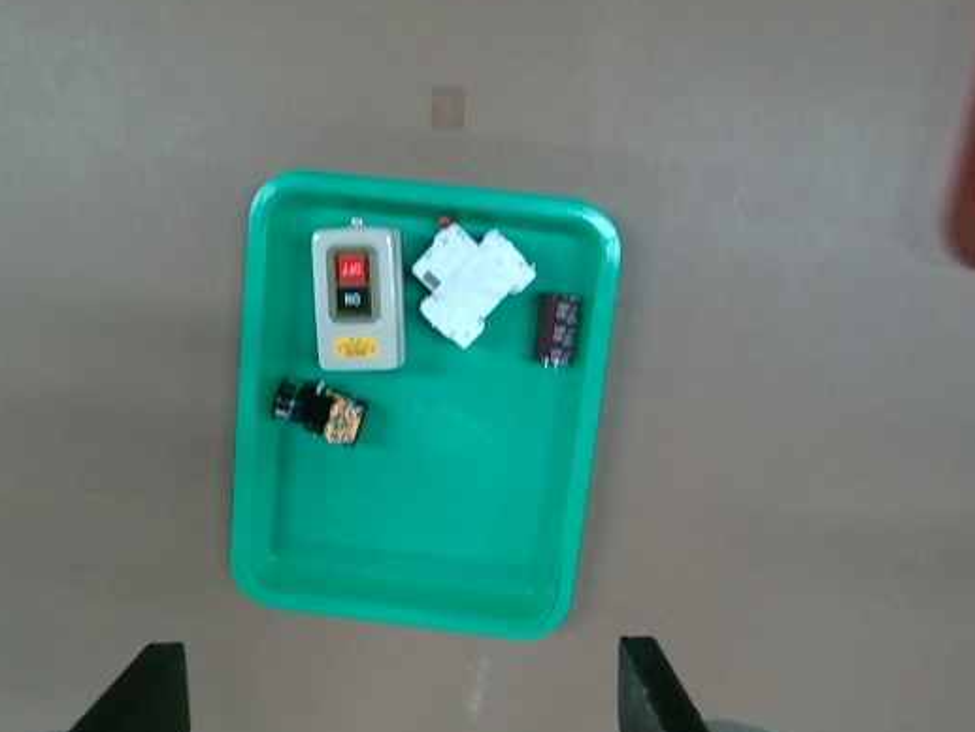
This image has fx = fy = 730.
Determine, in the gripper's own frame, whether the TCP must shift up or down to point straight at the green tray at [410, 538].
down
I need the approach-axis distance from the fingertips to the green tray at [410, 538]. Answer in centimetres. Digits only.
40.8
